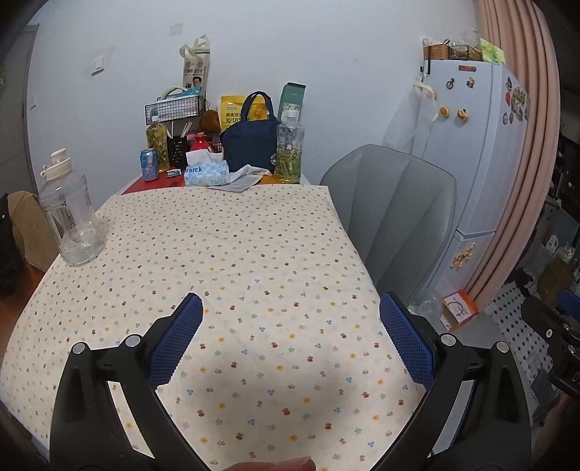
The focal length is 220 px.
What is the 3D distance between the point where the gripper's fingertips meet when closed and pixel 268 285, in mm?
210

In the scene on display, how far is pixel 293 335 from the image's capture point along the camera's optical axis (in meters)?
0.262

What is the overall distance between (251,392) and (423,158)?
127.4 centimetres

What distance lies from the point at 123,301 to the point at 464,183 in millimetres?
1243

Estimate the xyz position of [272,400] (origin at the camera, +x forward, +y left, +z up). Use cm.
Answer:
(18.6, 1.8, -17.8)

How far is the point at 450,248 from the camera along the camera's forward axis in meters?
0.921

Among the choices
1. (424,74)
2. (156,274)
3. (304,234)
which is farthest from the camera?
(424,74)

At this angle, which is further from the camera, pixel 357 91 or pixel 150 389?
pixel 357 91

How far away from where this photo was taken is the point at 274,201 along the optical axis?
572mm

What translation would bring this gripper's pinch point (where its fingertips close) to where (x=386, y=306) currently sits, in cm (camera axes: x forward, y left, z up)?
(-2.8, -5.0, -0.4)

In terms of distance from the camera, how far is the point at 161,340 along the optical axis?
0.222ft

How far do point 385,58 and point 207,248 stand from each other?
48.75 inches

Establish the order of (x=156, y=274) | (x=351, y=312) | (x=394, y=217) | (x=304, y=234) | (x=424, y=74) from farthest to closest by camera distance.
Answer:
(x=424, y=74) → (x=394, y=217) → (x=304, y=234) → (x=156, y=274) → (x=351, y=312)

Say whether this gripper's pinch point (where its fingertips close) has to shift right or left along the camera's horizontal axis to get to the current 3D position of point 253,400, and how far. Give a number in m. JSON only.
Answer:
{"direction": "left", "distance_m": 0.038}

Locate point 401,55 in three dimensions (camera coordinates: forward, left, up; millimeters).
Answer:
(814, -611, 969)

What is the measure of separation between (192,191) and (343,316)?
1.706 ft

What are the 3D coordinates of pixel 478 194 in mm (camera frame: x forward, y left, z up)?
(719, -842, 170)

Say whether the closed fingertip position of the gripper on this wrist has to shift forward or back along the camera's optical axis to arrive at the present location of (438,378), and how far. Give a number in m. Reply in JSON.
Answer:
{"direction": "back", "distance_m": 0.085}

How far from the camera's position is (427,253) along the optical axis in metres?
0.498

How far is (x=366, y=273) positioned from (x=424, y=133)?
100.8cm

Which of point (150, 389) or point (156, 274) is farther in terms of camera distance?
point (156, 274)

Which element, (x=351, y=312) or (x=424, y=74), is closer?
(x=351, y=312)

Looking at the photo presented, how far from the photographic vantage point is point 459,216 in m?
0.845

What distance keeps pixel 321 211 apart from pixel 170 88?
874 millimetres

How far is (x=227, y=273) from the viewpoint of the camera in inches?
13.58

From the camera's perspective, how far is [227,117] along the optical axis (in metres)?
0.785

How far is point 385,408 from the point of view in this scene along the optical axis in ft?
0.568
